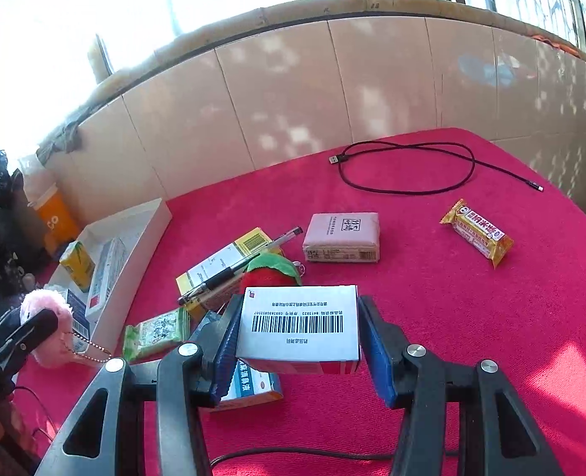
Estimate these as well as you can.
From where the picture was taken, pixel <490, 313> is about 16.3 cm away.
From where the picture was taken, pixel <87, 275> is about 33.3 cm away.
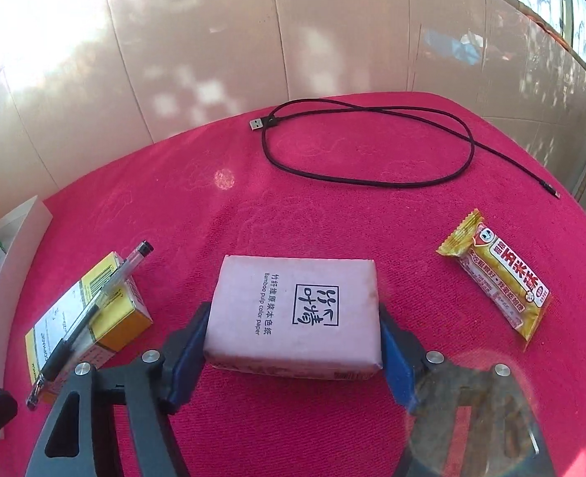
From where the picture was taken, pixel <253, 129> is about 26.6 cm away.
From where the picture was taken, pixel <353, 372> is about 8.6 cm away.
